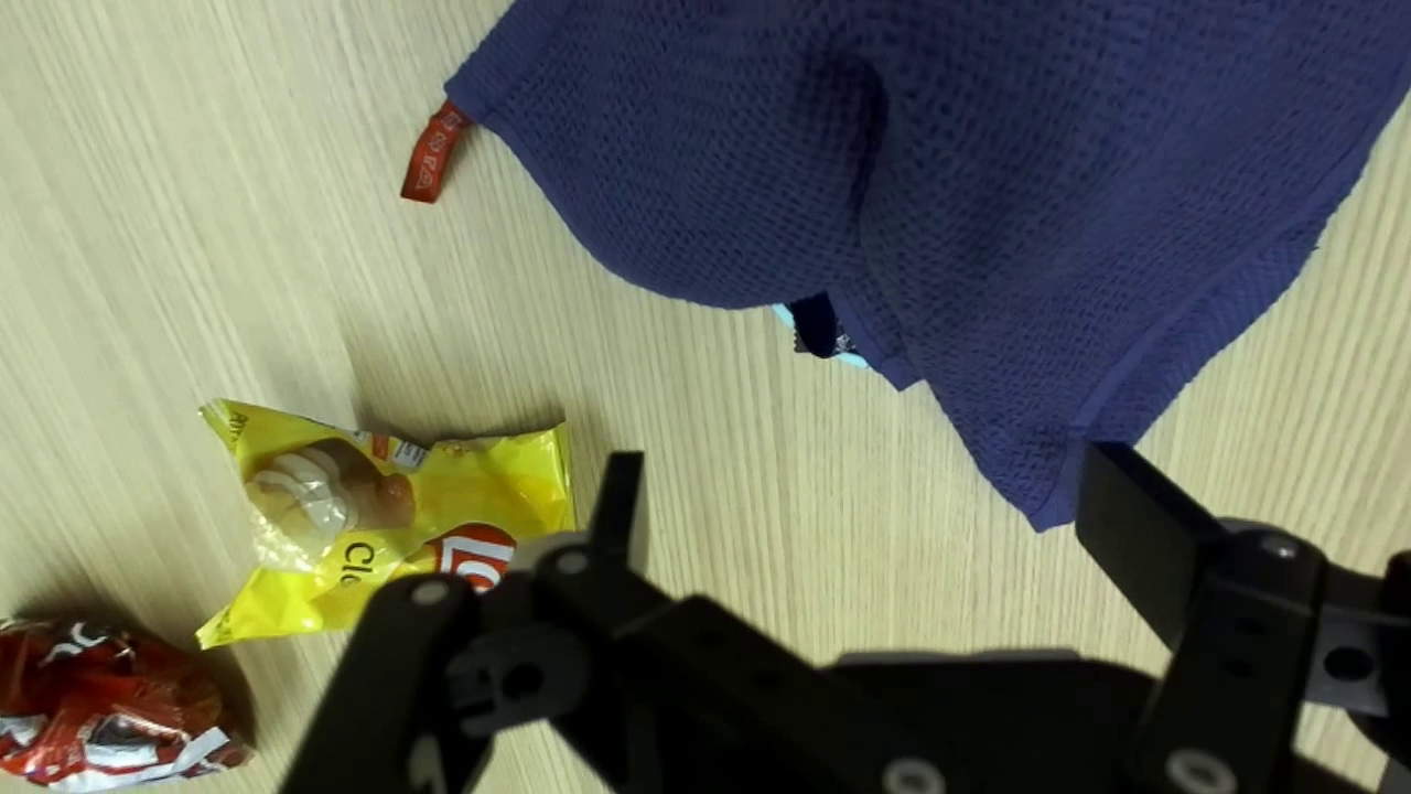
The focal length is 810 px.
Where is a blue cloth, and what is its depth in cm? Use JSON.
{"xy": [1047, 242], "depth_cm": 19.6}
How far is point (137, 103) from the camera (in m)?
0.302
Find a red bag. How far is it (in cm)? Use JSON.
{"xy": [110, 700], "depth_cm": 39.2}
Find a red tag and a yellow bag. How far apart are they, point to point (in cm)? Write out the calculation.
Red tag: at (434, 152), depth ≈ 29.0 cm
Yellow bag: at (376, 518), depth ≈ 30.5 cm
Gap across the image ≈ 13.6 cm
Depth gap = 30.5 - 29.0 = 1.5 cm
Distance = √(gap across the image² + depth gap²) = √(13.6² + 1.5²) = 13.7 cm
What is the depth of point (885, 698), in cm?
8.9
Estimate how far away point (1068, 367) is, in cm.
24.9
